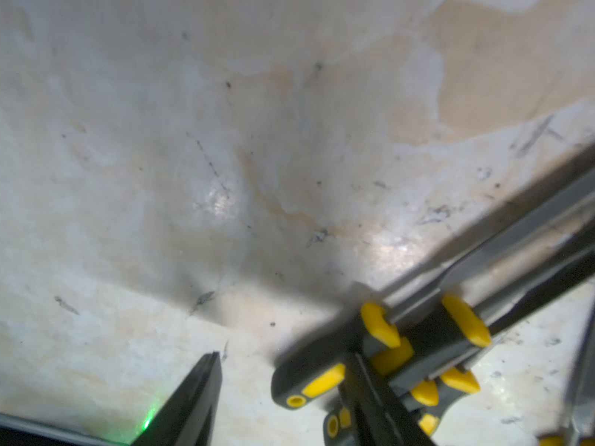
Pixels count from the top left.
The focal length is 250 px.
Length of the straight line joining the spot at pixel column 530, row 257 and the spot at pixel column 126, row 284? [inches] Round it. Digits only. 6
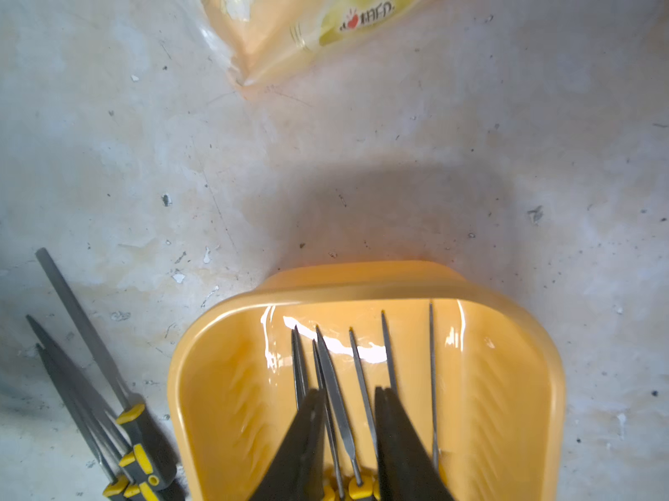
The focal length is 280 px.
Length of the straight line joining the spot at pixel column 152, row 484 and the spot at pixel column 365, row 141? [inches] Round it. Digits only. 10
